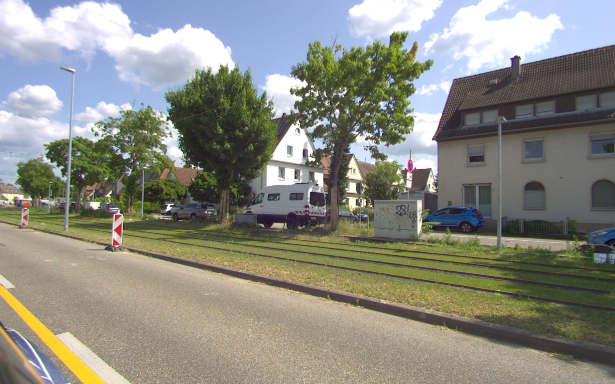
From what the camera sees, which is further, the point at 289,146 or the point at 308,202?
the point at 289,146

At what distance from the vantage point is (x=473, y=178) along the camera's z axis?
2383 centimetres

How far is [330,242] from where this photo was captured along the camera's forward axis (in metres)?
14.0

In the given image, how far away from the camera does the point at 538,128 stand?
21.3 meters

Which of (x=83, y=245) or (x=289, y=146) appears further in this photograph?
(x=289, y=146)

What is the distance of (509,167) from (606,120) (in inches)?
211

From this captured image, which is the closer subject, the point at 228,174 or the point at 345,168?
the point at 228,174

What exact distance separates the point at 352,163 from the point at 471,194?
36.1 metres

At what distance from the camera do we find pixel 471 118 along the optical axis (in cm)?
2489

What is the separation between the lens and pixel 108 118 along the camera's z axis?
34.0m

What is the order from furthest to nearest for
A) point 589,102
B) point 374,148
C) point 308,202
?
point 589,102, point 308,202, point 374,148

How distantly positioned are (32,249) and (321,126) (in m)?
13.7

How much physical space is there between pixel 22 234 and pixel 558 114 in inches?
1228

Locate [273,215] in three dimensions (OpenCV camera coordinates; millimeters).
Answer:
(-2038, 1415, 20187)

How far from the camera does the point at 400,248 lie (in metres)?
12.6

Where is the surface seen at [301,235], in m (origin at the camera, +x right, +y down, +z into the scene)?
(-0.30, 2.16, 16.94)

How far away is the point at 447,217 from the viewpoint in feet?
73.0

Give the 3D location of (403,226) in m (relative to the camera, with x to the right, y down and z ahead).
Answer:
(4.05, 1.41, 14.23)

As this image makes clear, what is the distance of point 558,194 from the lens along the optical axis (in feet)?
68.2

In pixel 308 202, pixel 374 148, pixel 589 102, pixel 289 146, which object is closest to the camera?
pixel 374 148

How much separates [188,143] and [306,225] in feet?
33.8

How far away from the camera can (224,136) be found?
817 inches

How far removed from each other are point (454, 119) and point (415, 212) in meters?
15.4
